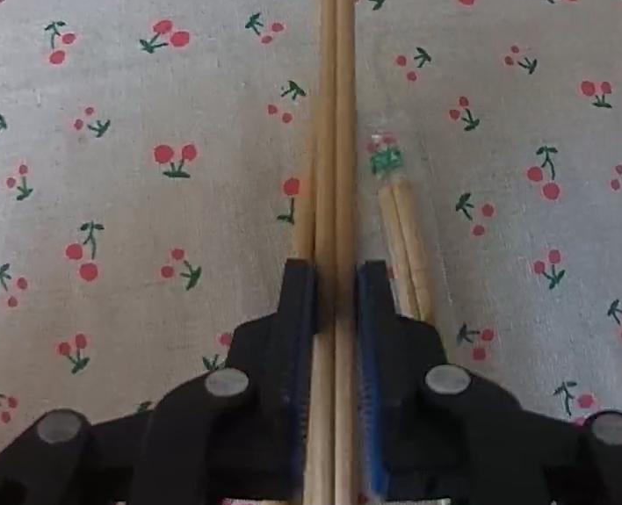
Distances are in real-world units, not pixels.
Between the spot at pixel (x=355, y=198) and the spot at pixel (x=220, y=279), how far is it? Around 4.6 centimeters.
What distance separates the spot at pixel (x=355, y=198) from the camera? The camera is 15.2 centimeters from the spot at pixel (x=355, y=198).
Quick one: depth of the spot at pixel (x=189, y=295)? It's 15.9 centimeters away.
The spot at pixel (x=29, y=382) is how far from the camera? Roughly 15.3 centimeters from the viewpoint.
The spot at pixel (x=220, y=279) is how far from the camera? Estimated at 16.0 centimeters.
